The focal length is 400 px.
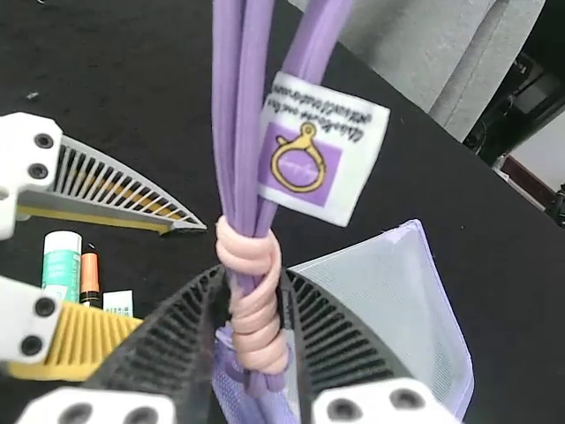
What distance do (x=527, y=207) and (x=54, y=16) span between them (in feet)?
1.561

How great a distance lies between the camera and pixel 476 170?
0.410 meters

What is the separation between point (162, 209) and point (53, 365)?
72 millimetres

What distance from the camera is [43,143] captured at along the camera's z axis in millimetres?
131

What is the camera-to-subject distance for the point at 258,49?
8.2cm

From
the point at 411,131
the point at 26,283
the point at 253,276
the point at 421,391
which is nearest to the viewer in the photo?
the point at 421,391

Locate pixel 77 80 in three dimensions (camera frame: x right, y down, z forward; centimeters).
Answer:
(-15.7, -10.1, 31.7)

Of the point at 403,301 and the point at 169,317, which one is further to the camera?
the point at 403,301

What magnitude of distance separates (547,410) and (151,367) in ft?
1.105

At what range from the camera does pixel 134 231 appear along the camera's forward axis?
27.1 centimetres

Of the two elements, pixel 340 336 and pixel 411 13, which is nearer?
pixel 340 336

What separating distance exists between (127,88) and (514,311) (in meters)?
0.368

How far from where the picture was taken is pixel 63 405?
0.228 ft

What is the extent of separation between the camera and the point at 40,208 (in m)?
0.140

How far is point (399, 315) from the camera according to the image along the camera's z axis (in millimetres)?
298

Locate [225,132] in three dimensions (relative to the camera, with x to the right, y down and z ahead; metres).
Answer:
(-0.012, -0.017, 0.091)

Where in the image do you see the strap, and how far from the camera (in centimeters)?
(238, 106), 8.7 centimeters

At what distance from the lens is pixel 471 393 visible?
285 mm
